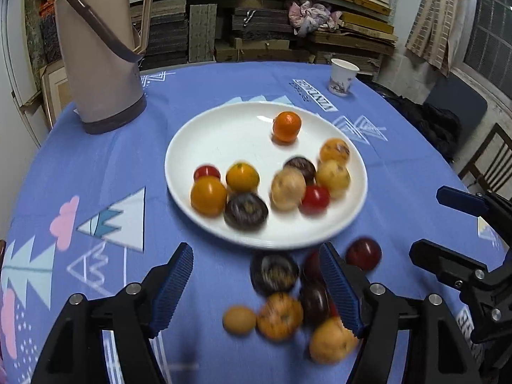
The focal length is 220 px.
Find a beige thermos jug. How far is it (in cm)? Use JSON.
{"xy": [101, 47], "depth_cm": 22.8}
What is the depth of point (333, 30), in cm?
105.2
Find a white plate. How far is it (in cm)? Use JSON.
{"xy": [223, 136], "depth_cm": 32.2}
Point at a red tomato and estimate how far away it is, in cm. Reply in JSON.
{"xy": [205, 169], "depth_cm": 23.8}
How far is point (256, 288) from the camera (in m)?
0.194
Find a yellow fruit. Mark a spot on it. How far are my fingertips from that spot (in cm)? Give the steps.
Where the fingertips would meet: at (256, 246), depth ~ 13.1 cm
Yellow fruit: at (242, 179), depth ~ 23.1 cm
Ahead = object depth - fingertip depth = 23.1 - 13.1 = 10.0 cm
Right of the fingertips ~ -1.5 cm
Down from the fingertips ~ -4.6 cm
Straight-line distance = sqrt(ahead**2 + right**2 + down**2) = sqrt(10.0**2 + (-1.5)**2 + (-4.6)**2) = 11.1 cm
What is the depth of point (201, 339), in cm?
15.6
